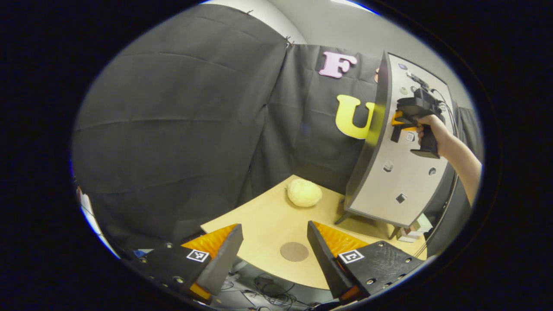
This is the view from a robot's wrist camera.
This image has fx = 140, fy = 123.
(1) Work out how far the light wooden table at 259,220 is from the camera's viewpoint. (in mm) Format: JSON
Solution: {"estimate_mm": 490}
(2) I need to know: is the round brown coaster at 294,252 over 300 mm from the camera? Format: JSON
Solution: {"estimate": true}
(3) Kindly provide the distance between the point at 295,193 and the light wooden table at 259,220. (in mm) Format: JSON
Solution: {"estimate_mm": 241}
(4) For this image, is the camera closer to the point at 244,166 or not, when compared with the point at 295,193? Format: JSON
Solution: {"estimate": false}
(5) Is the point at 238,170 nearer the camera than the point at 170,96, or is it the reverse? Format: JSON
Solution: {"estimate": "point at 170,96"}
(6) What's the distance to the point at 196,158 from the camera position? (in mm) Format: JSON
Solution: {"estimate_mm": 703}
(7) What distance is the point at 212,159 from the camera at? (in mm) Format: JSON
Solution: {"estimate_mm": 796}
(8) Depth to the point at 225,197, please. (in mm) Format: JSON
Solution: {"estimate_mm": 984}
